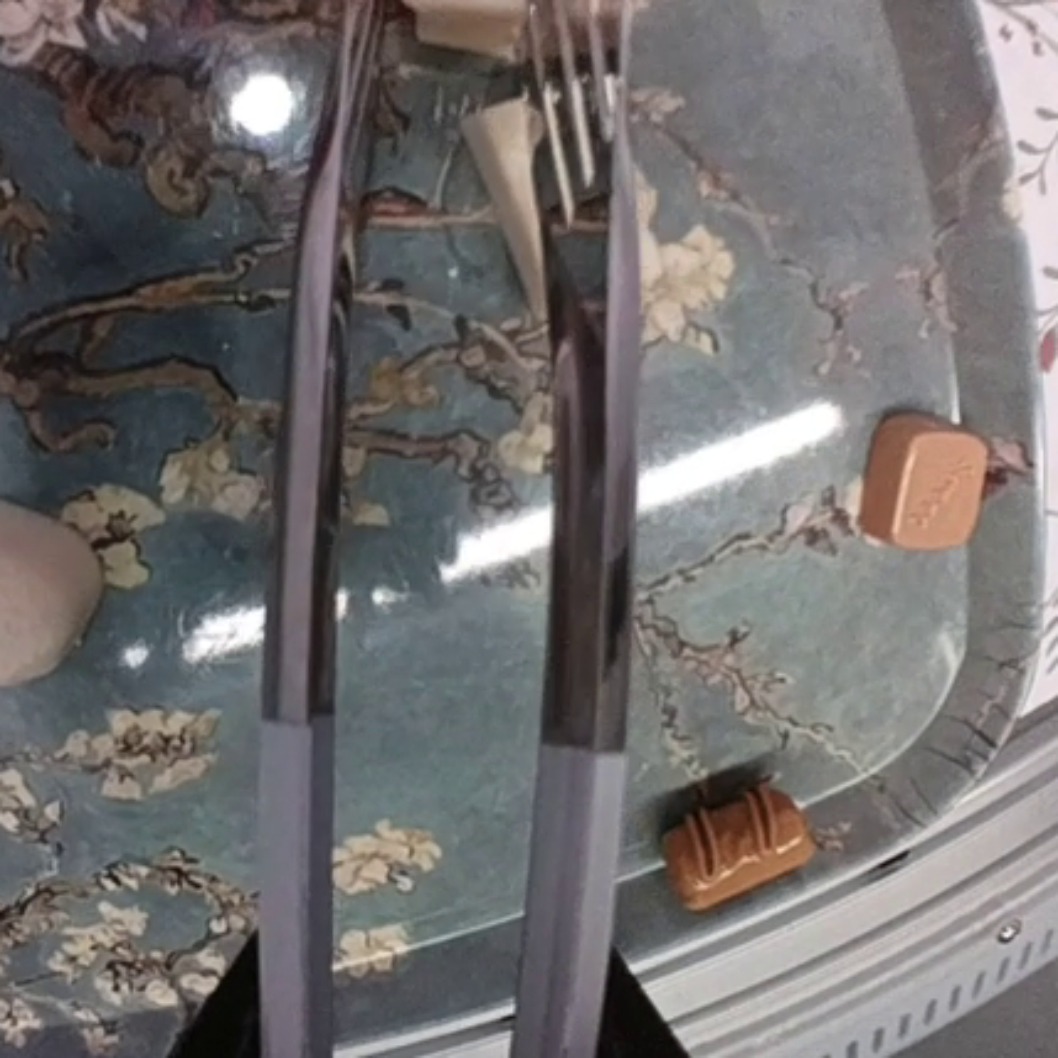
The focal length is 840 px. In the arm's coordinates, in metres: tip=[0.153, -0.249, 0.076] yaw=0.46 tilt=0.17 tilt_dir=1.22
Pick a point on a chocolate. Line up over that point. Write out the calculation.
Chocolate: at (736, 847)
Spot straight below the gripper: (384, 697)
Error right in the picture ≈ 0.072 m
Error up in the picture ≈ -0.036 m
Picture right, in the arm's axes = (cos(yaw), sin(yaw)) = (cos(0.46), sin(0.46)) = (0.896, 0.444)
Picture up, in the arm's axes = (-sin(yaw), cos(yaw)) = (-0.444, 0.896)
Move = error right · picture right + error up · picture up = 0.072 · (0.896, 0.444) + (-0.036) · (-0.444, 0.896) = (0.080, 0.000) m
Target = tip + move = (0.153, -0.249) + (0.080, 0.000) = (0.233, -0.249) m
Length of the move = √(0.080² + 0.000²) = 0.080 m
Lined up before moving (within 0.02 m)? 0.080 ≥ 0.02, so no
